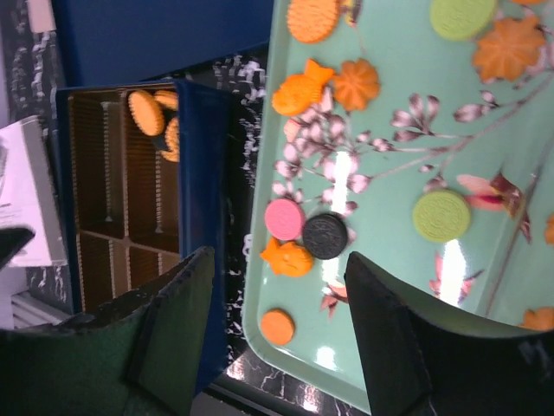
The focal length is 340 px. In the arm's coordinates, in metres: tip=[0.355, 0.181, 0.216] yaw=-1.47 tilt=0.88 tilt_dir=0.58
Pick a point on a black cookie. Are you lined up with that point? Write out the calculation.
Black cookie: pixel (324, 233)
Going straight down, the gripper lands at: (378, 211)
Error right in the image: about -0.048 m
Error up in the image: about -0.022 m
Image right, in the arm's axes = (cos(yaw), sin(yaw)) = (cos(-1.47), sin(-1.47)) = (0.101, -0.995)
Image up, in the arm's axes = (-sin(yaw), cos(yaw)) = (0.995, 0.101)
Move = error right * image right + error up * image up = -0.048 * (0.101, -0.995) + (-0.022) * (0.995, 0.101) = (-0.027, 0.046) m
Goal = tip + move = (0.355, 0.181) + (-0.027, 0.046) = (0.328, 0.227) m
Length of the move = sqrt((-0.027)^2 + 0.046^2) = 0.053 m
Lined up (within 0.02 m)? 0.053 >= 0.02, so no
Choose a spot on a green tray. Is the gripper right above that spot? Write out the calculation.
Green tray: pixel (491, 127)
Going straight down, the gripper lands at: (378, 211)
Error right in the image: about 0.085 m
Error up in the image: about 0.069 m
Image right, in the arm's axes = (cos(yaw), sin(yaw)) = (cos(-1.47), sin(-1.47)) = (0.101, -0.995)
Image up, in the arm's axes = (-sin(yaw), cos(yaw)) = (0.995, 0.101)
Move = error right * image right + error up * image up = 0.085 * (0.101, -0.995) + 0.069 * (0.995, 0.101) = (0.077, -0.078) m
Goal = tip + move = (0.355, 0.181) + (0.077, -0.078) = (0.432, 0.103) m
Length of the move = sqrt(0.077^2 + (-0.078)^2) = 0.110 m
Lined up (within 0.02 m)? 0.110 >= 0.02, so no
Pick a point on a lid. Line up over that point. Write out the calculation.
Lid: pixel (124, 41)
Going straight down, the gripper lands at: (378, 211)
Error right in the image: about -0.334 m
Error up in the image: about 0.211 m
Image right, in the arm's axes = (cos(yaw), sin(yaw)) = (cos(-1.47), sin(-1.47)) = (0.101, -0.995)
Image up, in the arm's axes = (-sin(yaw), cos(yaw)) = (0.995, 0.101)
Move = error right * image right + error up * image up = -0.334 * (0.101, -0.995) + 0.211 * (0.995, 0.101) = (0.176, 0.354) m
Goal = tip + move = (0.355, 0.181) + (0.176, 0.354) = (0.531, 0.535) m
Length of the move = sqrt(0.176^2 + 0.354^2) = 0.395 m
Lined up already (within 0.02 m)? 0.395 >= 0.02, so no
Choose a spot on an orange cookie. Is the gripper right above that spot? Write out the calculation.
Orange cookie: pixel (312, 19)
Going straight down, the gripper lands at: (378, 211)
Error right in the image: about -0.054 m
Error up in the image: about 0.169 m
Image right, in the arm's axes = (cos(yaw), sin(yaw)) = (cos(-1.47), sin(-1.47)) = (0.101, -0.995)
Image up, in the arm's axes = (-sin(yaw), cos(yaw)) = (0.995, 0.101)
Move = error right * image right + error up * image up = -0.054 * (0.101, -0.995) + 0.169 * (0.995, 0.101) = (0.163, 0.071) m
Goal = tip + move = (0.355, 0.181) + (0.163, 0.071) = (0.518, 0.252) m
Length of the move = sqrt(0.163^2 + 0.071^2) = 0.178 m
Lined up (within 0.02 m)? 0.178 >= 0.02, so no
